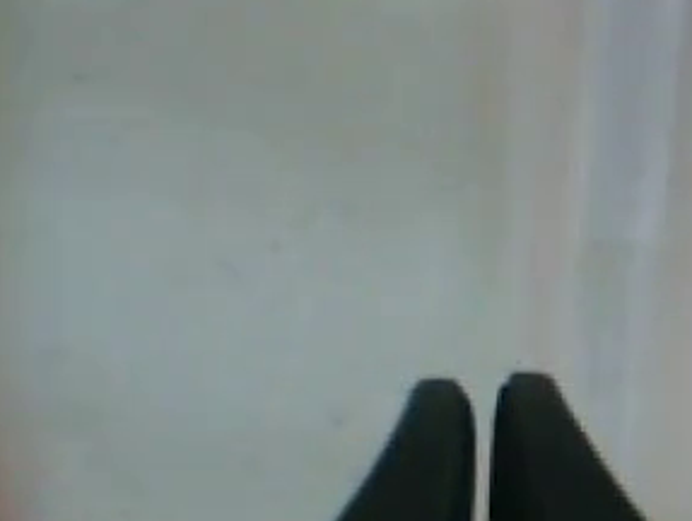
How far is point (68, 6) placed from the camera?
149 millimetres

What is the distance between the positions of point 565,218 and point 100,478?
0.08 meters

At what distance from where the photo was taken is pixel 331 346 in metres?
0.17

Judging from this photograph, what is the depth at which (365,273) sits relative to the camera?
0.17 m

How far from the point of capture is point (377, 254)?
0.16 m

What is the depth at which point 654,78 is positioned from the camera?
0.15 metres

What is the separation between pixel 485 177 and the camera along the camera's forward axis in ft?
0.52

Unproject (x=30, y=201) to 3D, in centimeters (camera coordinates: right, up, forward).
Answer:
(-4.0, 0.8, 16.0)

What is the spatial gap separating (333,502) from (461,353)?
0.100 feet

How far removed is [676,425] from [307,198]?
6.4 cm

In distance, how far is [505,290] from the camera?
16.5cm

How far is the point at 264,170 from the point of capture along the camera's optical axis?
6.23 inches

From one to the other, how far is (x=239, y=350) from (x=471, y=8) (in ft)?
0.19

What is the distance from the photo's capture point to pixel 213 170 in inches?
6.24

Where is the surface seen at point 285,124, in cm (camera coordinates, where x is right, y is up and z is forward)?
(-0.8, 1.8, 15.6)

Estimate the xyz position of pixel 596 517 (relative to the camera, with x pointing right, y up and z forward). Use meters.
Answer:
(0.019, -0.019, 0.089)

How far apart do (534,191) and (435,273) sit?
0.71 inches
